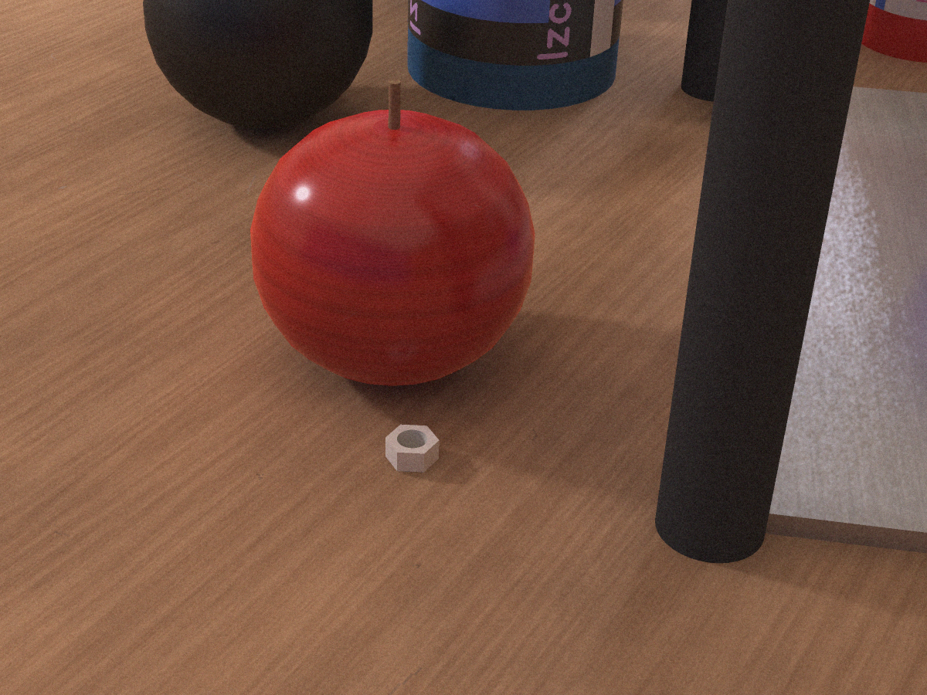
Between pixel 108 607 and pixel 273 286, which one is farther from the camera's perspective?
pixel 273 286

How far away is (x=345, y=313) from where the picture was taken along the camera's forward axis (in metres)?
0.287

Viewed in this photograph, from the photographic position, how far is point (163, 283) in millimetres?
352

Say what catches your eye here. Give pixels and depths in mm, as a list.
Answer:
- nut (412,448): 291 mm

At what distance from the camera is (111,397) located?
1.020 feet

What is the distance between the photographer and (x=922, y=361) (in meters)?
0.325

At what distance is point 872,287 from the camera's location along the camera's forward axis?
352 mm

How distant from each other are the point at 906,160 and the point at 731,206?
0.203 meters

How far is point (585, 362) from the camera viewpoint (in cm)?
32.9

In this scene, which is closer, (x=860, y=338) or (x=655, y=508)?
(x=655, y=508)

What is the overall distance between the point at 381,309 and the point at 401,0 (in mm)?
272

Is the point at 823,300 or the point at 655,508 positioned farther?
the point at 823,300

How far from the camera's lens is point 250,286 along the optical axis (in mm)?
352

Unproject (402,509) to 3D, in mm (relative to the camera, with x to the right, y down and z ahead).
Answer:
(-12, 32, 282)

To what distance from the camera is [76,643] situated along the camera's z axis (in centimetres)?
24.9

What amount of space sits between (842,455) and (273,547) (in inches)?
4.64

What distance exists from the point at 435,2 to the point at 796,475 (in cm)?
21.6

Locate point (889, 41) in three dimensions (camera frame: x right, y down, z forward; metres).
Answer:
(0.148, -0.107, 0.496)
